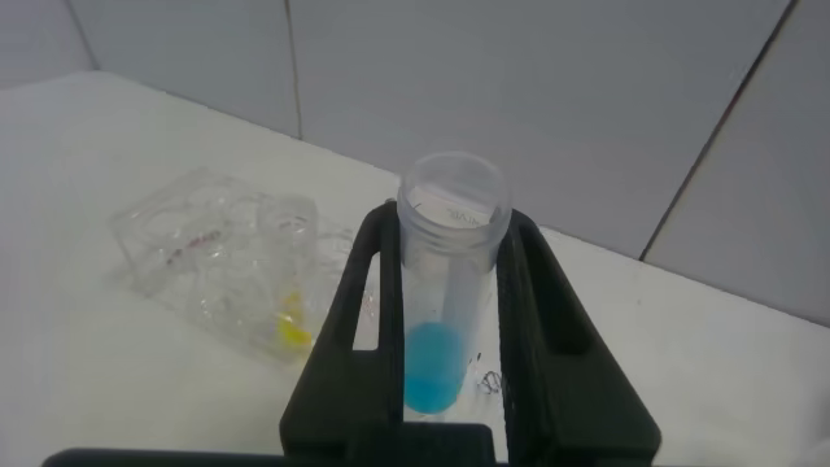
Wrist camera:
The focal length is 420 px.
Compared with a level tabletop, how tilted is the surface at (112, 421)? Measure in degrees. 0
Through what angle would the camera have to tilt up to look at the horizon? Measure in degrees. 39
